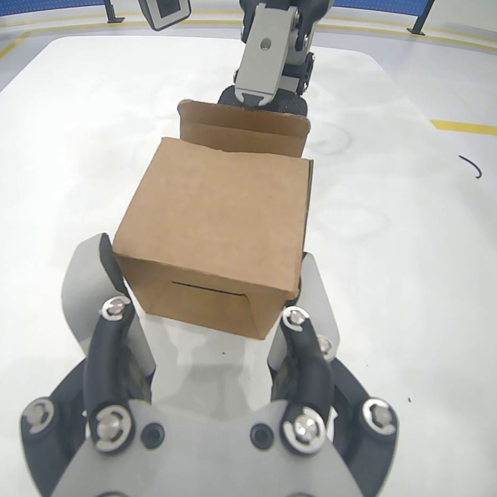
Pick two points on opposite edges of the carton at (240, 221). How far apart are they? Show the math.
Physical size ≈ 8.0 cm
Endpoints: (129, 206), (304, 230)
Size in the image = √((304 - 129)² + (230 - 206)²) = 177 px
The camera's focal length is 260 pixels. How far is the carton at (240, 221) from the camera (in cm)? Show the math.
Distance = focal length · physical size / size in the image = 260 · 8.0 / 177 = 11.8 cm
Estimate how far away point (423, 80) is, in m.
1.687
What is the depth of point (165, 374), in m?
0.153
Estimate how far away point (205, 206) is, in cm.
11.6
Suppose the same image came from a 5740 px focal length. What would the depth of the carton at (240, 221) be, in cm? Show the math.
Distance = focal length · physical size / size in the image = 5740 · 8.0 / 177 = 259.4 cm
